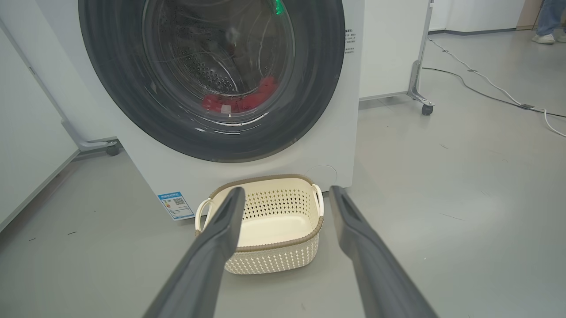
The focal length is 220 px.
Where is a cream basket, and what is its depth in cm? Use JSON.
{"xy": [284, 209], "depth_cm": 64.0}
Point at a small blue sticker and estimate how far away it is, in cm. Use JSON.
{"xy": [174, 201], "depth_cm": 61.3}
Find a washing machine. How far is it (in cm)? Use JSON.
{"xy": [221, 77], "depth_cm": 51.2}
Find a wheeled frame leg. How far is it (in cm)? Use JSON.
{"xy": [413, 94], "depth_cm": 113.4}
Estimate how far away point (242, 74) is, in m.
0.51
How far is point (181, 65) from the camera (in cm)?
46.9
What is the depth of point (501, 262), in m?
0.48
